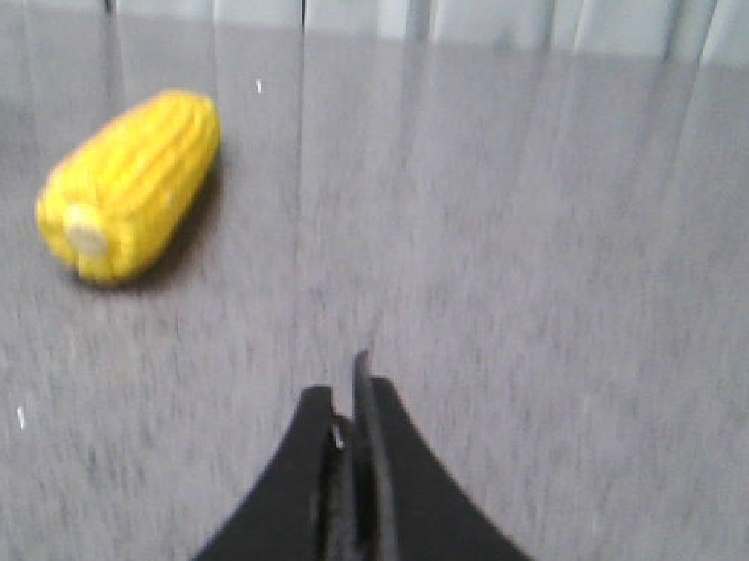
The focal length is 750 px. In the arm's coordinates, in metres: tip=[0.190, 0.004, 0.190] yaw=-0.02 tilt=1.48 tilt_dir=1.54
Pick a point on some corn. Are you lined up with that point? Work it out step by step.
Corn: pixel (136, 186)
Where the gripper would land if it went straight down: below the picture
Offset right in the picture ~ -0.082 m
Offset up in the picture ~ 0.190 m
Picture right, in the arm's axes = (cos(yaw), sin(yaw)) = (cos(-0.02), sin(-0.02)) = (1.000, -0.020)
Picture up, in the arm's axes = (-sin(yaw), cos(yaw)) = (0.020, 1.000)
Move = offset right * picture right + offset up * picture up = -0.082 * (1.000, -0.020) + 0.190 * (0.020, 1.000) = (-0.078, 0.192) m
Target = tip + move = (0.190, 0.004) + (-0.078, 0.192) = (0.112, 0.196) m
Length of the move = sqrt((-0.078)**2 + 0.192**2) = 0.207 m
Lined up (within 0.02 m)? 0.207 >= 0.02, so no
